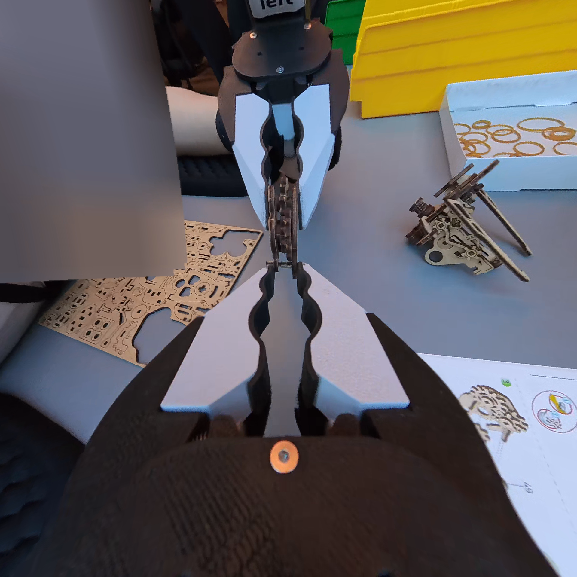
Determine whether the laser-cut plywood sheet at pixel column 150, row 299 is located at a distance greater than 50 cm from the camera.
No
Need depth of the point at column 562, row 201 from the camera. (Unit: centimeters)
22.2 cm
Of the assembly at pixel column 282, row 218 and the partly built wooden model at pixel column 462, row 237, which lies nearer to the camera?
The assembly
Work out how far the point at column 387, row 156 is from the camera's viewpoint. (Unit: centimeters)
31.0 cm
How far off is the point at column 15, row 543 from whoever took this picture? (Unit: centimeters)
13.0 cm
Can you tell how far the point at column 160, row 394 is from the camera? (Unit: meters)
0.066 m
